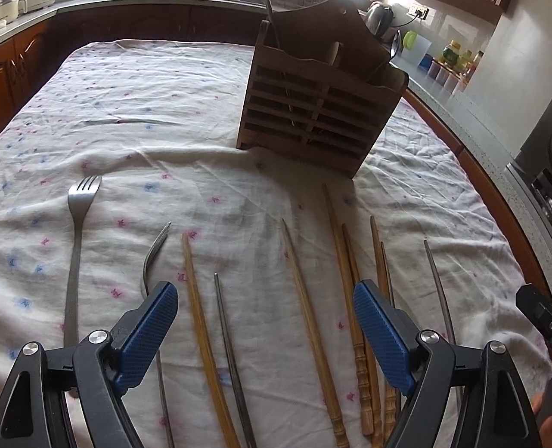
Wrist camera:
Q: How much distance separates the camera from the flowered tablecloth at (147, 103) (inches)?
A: 11.3 inches
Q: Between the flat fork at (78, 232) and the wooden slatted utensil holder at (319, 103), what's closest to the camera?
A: The flat fork
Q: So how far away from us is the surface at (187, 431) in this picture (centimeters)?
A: 11.3 centimeters
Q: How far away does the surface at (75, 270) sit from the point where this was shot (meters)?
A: 0.148 meters
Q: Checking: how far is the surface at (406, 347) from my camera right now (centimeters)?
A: 7.0 centimeters
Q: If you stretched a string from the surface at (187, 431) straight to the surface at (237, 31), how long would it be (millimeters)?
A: 1316 millimeters
